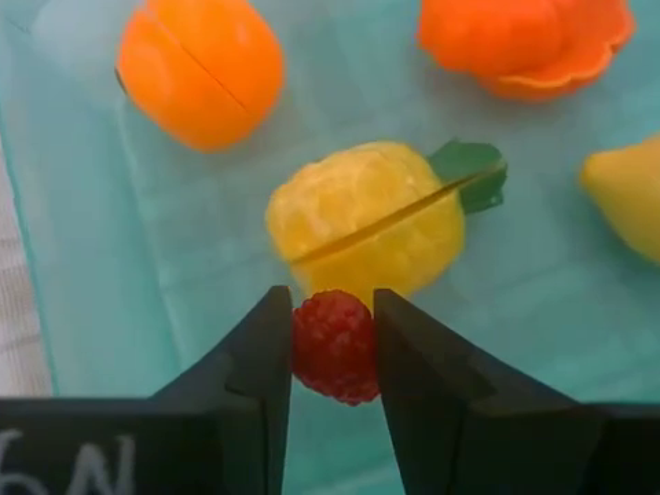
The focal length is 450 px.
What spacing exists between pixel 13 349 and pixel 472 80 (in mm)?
206

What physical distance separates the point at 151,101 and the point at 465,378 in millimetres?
116

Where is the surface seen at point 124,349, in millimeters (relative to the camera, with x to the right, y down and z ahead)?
(-79, 39, 163)

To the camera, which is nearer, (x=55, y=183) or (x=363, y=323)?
(x=363, y=323)

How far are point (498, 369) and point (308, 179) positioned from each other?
87mm

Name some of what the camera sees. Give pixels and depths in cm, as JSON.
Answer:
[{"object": "green leaf", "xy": [480, 176], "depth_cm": 14.9}, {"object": "small red raspberry", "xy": [334, 343], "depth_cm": 9.9}]

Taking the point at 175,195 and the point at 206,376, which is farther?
the point at 175,195

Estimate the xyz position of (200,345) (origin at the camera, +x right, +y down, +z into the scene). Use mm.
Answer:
(-49, 37, 164)

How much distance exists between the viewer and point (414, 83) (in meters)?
0.180

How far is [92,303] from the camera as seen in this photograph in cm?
16.5

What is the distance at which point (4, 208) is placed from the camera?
16.4 centimetres

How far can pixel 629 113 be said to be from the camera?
0.186m

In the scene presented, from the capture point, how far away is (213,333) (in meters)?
0.164

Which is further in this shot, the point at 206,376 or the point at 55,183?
the point at 55,183

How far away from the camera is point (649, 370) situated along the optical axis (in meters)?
0.160

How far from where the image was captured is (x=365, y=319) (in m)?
0.104

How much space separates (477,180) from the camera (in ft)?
0.492

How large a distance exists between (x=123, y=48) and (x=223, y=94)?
1.33 inches
